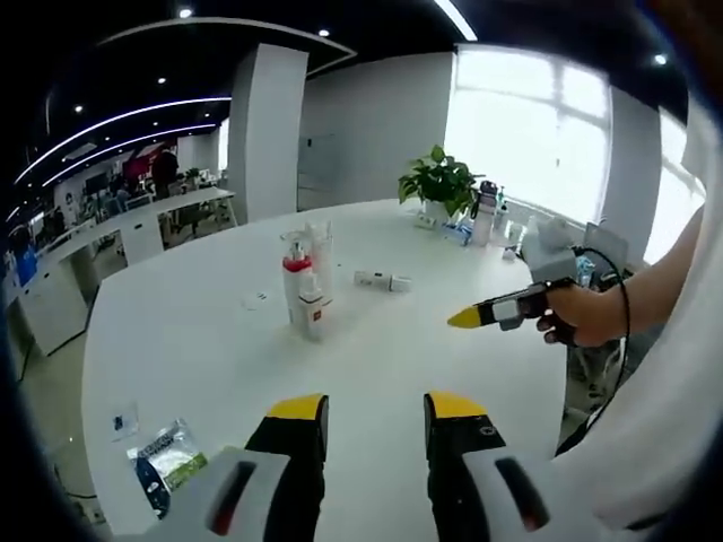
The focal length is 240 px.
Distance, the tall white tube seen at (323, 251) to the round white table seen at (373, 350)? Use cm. 17.4
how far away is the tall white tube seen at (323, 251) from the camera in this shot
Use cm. 36.1
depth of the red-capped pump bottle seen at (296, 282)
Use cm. 33.2
